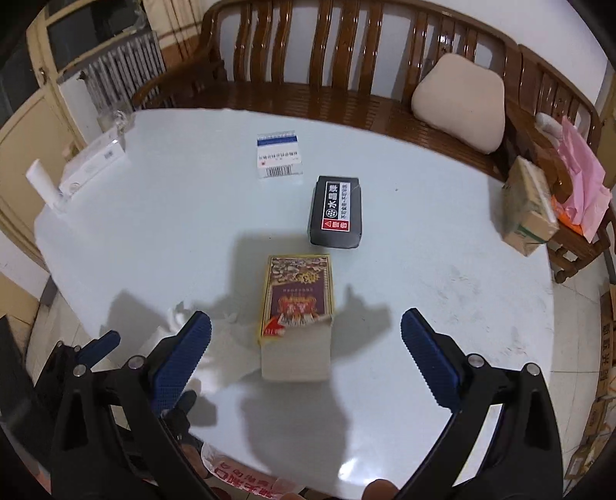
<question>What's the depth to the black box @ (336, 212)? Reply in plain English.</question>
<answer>24.5 cm, roughly.</answer>
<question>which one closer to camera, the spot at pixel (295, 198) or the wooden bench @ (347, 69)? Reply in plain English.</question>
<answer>Should be the spot at pixel (295, 198).</answer>
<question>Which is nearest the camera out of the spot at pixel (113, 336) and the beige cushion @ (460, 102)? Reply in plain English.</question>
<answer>The spot at pixel (113, 336), by the look of it.</answer>
